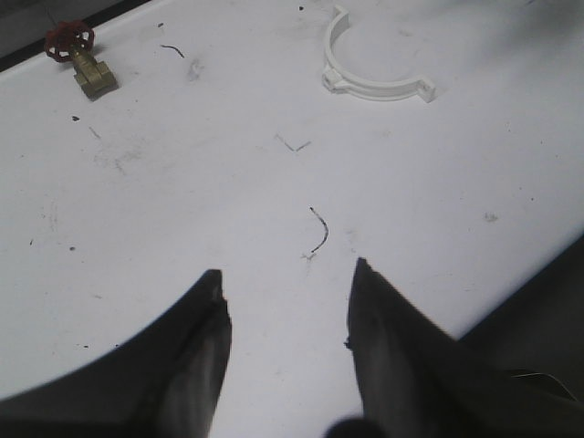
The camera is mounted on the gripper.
Prompt: Tell me whether point (209, 119) is closer to the camera than point (158, 417). (yes/no)
Response: no

Prompt: Say the depth of point (553, 199). Report lengths in centimeters. A rough figure will do. Say it as you would aloud.
Response: thirty-eight centimetres

Prompt: How far is point (363, 99) from where the picture was taken? Report lengths in centimeters. A rough figure will do. Say it as you would aloud.
Response: forty-four centimetres

Prompt: Is it the case that point (340, 38) is closer to the camera than point (246, 175)? (yes/no)
Response: no

Prompt: What depth does the camera see point (15, 87) at? Report lengths in centimeters. A rough figure will do. Say it as you would aloud.
Response: forty-eight centimetres

